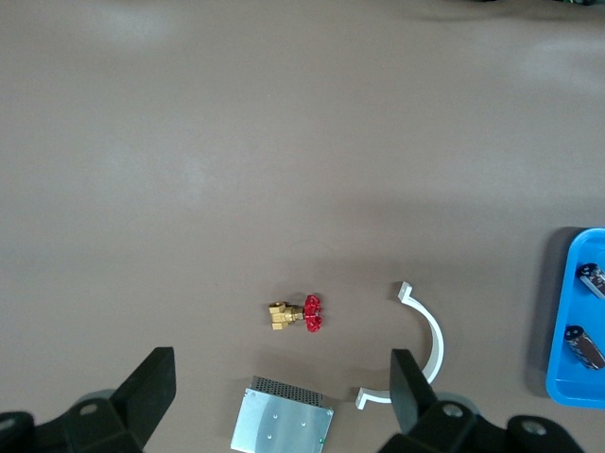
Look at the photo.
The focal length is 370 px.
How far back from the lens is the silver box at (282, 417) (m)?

Around 0.522 m.

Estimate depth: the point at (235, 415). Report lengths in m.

0.563 m, roughly.

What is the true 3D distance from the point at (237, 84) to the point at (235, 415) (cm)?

I get 49.4 cm.

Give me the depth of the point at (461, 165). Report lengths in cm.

The depth is 52.0 cm.

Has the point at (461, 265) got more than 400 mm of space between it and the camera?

Yes

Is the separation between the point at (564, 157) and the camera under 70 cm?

Yes

